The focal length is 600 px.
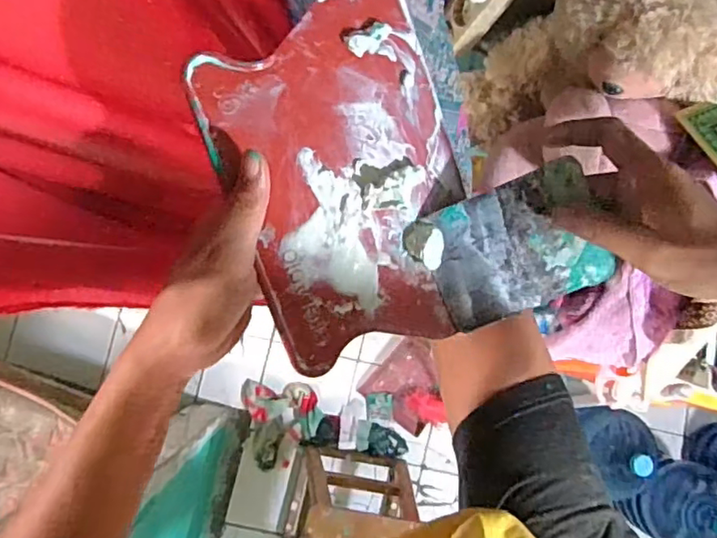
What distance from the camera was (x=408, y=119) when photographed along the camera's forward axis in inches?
14.15

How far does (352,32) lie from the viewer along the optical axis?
34.1 cm

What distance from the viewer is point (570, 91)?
2.416 feet

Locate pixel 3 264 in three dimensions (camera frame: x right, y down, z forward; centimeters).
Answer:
(-17.5, -0.2, 30.9)

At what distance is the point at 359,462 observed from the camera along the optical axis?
2.050 meters

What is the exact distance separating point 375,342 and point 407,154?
5.889ft

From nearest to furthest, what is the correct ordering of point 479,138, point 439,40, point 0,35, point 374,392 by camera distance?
point 0,35 → point 439,40 → point 479,138 → point 374,392

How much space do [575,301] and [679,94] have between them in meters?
0.299

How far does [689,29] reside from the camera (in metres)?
0.630

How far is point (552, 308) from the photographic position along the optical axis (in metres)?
0.858

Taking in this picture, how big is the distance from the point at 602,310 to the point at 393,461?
1391 mm

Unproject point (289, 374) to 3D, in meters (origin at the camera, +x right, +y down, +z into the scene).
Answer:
(-0.234, 0.375, 2.140)

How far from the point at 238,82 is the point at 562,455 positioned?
1.226ft

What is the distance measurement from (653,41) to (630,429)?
1433 millimetres

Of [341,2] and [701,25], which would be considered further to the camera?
[701,25]

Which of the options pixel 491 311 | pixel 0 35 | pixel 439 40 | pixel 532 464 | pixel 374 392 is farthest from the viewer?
pixel 374 392

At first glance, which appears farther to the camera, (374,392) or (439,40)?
(374,392)

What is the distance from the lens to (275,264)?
1.069 feet

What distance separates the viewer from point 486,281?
0.367m

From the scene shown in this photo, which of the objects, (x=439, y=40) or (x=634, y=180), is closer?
(x=634, y=180)

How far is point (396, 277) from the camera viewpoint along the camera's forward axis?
0.357m

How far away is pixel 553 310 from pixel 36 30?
2.379ft

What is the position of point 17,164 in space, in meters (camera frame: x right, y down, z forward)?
(-0.164, -0.050, 0.300)
